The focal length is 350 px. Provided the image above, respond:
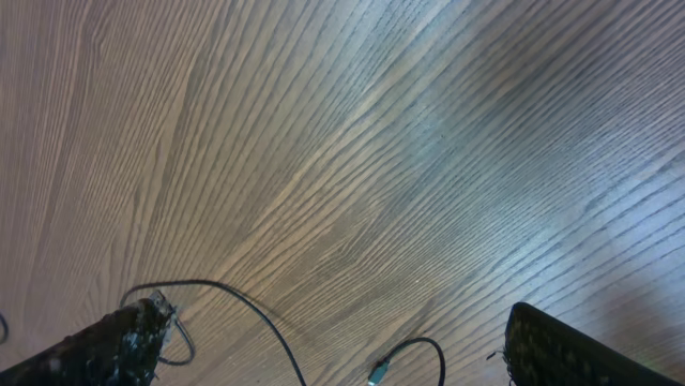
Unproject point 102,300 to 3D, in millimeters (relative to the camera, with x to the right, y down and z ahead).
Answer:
(-334, 153, 484)

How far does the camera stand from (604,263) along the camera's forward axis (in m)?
0.252

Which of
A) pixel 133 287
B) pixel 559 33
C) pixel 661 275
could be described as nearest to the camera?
pixel 559 33

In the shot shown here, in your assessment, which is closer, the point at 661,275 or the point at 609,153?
the point at 609,153

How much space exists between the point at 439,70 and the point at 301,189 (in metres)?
0.147

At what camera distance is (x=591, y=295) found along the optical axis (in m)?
0.266

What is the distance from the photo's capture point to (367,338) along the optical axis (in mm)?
358

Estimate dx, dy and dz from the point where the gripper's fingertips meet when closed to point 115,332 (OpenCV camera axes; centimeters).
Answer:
(-4.8, -0.5, -2.1)

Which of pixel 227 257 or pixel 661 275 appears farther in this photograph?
pixel 227 257

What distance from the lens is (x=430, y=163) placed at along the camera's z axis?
0.853 ft

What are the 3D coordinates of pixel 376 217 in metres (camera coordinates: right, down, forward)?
(0.031, 0.021, 0.294)

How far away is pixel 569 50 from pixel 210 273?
38.1 centimetres

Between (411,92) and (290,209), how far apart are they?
148mm

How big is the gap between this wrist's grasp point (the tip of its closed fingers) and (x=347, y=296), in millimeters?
256

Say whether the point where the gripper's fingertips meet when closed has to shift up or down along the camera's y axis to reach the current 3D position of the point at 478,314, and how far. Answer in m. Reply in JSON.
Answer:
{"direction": "down", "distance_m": 0.073}

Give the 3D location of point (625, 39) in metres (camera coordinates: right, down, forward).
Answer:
(0.163, -0.087, 0.196)

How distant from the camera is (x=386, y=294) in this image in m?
0.325

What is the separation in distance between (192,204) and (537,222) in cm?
31.2

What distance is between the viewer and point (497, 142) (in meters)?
0.240

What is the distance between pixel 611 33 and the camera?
0.644 ft

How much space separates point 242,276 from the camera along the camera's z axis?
0.374 m

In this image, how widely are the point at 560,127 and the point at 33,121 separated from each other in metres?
0.498

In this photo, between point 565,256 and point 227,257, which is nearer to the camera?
point 565,256

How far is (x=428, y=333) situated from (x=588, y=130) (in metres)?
0.220

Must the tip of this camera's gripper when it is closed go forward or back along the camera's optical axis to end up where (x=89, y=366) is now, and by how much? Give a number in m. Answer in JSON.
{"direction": "back", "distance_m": 0.029}

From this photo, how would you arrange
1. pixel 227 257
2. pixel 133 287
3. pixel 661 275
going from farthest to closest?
pixel 133 287, pixel 227 257, pixel 661 275

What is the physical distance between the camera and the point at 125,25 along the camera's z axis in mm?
287
